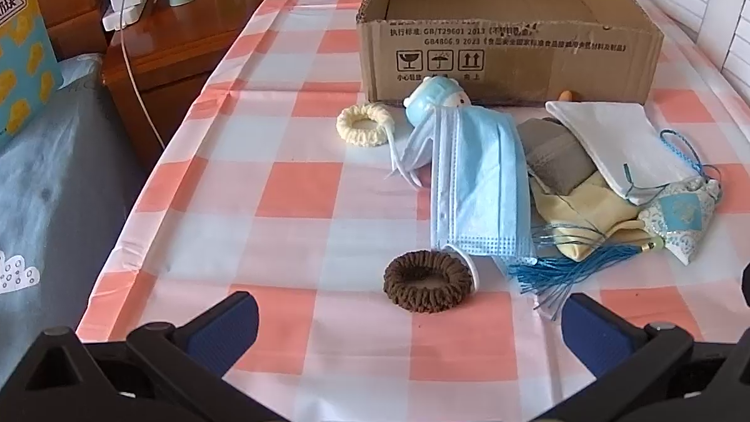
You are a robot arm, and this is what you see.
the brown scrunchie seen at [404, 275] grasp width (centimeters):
4.8
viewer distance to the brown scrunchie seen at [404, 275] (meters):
0.257
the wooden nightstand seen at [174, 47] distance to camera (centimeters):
62.6
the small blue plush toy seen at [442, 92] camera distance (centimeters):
33.1
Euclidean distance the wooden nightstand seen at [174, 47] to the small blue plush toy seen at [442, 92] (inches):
19.9
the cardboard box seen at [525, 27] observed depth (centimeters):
33.4
